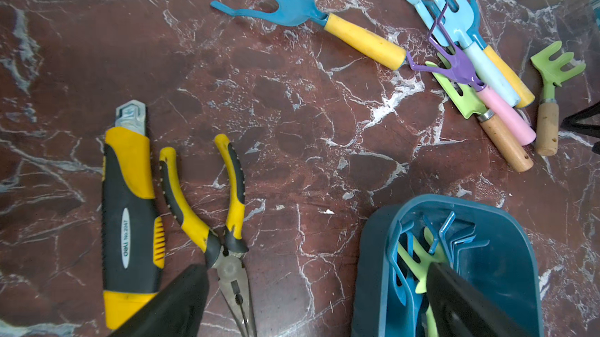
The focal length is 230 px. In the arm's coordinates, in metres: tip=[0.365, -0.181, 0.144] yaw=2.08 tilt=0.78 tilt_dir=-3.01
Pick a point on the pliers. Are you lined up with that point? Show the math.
Pliers: at (224, 254)
Going straight down, the gripper lands at: (269, 235)
Gap right in the picture ≈ -0.038 m
Gap up in the picture ≈ -0.010 m
Picture right, in the arm's axes = (cos(yaw), sin(yaw)) = (cos(2.08), sin(2.08)) = (-0.487, 0.873)
Picture up, in the arm's axes = (-sin(yaw), cos(yaw)) = (-0.873, -0.487)
Move = gap right · picture right + gap up · picture up = -0.038 · (-0.487, 0.873) + (-0.010) · (-0.873, -0.487) = (0.027, -0.028) m
New position = tip + move = (0.365, -0.181) + (0.027, -0.028) = (0.392, -0.209) m
Distance to move = √(0.027² + (-0.028)²) = 0.039 m
Lined up (within 0.02 m)? 0.039 ≥ 0.02, so no
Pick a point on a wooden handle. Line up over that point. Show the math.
Wooden handle: at (549, 109)
Going straight down, the gripper lands at: (269, 235)
Gap right in the picture ≈ 0.410 m
Gap up in the picture ≈ 0.156 m
Picture right, in the arm's axes = (cos(yaw), sin(yaw)) = (cos(2.08), sin(2.08)) = (-0.487, 0.873)
Picture up, in the arm's axes = (-sin(yaw), cos(yaw)) = (-0.873, -0.487)
Move = gap right · picture right + gap up · picture up = 0.410 · (-0.487, 0.873) + 0.156 · (-0.873, -0.487) = (-0.336, 0.282) m
New position = tip + move = (0.365, -0.181) + (-0.336, 0.282) = (0.029, 0.101) m
Distance to move = √((-0.336)² + 0.282²) = 0.439 m
Lined up before the move (within 0.02 m)? 0.439 ≥ 0.02, so no
